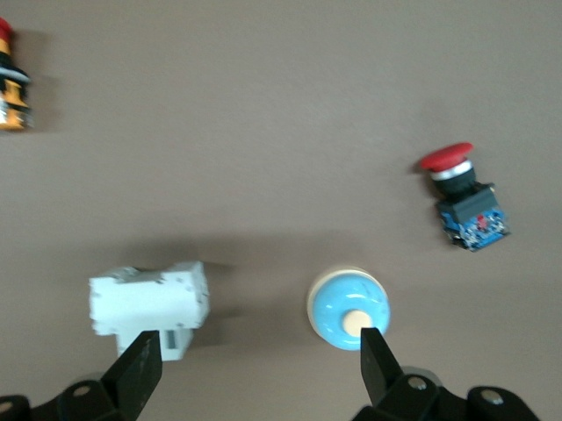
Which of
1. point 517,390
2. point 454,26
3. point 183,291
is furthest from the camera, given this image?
point 517,390

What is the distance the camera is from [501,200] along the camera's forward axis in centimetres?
27.7

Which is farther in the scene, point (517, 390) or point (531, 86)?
point (517, 390)

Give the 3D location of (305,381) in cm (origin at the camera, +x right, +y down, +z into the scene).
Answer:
(1.9, 14.4, 28.7)

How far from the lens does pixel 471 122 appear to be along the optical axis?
272 mm

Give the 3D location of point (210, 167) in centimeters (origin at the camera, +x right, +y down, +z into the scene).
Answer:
(-5.8, -3.5, 27.1)

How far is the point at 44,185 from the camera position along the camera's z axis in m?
0.269

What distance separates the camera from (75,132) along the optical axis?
0.266 m

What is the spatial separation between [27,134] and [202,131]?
138 mm

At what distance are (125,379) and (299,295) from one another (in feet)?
0.589

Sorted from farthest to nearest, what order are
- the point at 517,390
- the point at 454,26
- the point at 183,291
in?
the point at 517,390
the point at 454,26
the point at 183,291

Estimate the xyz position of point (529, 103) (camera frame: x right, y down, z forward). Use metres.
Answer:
(0.198, -0.087, 0.271)

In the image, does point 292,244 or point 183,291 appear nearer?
point 183,291

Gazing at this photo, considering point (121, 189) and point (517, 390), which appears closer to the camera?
point (121, 189)

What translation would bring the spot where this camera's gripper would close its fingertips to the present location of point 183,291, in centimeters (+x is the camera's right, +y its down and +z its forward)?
(-6.1, -0.2, 8.1)

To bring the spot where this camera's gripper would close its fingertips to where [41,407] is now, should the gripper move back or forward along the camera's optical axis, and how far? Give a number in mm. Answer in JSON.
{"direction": "back", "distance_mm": 60}

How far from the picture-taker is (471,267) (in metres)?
0.281

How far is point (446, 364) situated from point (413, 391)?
0.227 meters

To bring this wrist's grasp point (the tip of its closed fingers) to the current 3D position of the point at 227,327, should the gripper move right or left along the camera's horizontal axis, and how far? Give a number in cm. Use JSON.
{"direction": "left", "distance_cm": 3.5}

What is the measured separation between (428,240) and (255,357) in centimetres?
17.4

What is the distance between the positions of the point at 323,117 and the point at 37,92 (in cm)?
22.5

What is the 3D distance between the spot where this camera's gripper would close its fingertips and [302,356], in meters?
0.139

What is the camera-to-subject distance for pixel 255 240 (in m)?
0.277

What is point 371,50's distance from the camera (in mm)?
266

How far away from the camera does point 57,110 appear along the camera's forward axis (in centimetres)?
26.4

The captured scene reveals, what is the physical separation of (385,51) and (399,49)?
0.037 ft

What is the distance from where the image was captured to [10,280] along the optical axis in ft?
0.900
